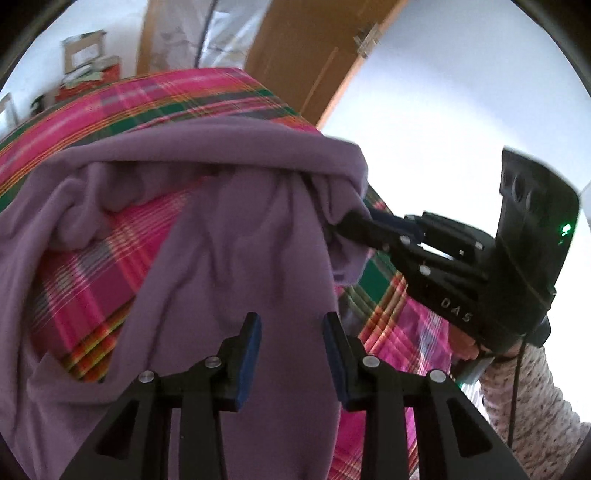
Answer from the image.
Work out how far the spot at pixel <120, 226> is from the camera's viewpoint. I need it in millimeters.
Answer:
155 mm.
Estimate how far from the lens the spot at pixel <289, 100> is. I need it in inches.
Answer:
I'd estimate 41.4 in.
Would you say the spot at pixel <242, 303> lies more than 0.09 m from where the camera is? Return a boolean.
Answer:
true
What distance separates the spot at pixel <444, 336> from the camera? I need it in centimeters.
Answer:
24.3 cm, roughly.
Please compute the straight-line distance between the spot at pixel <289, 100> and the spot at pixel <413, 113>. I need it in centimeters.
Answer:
That's roughly 68.0 cm.
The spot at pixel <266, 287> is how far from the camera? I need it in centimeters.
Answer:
Roughly 15.4 cm from the viewpoint.
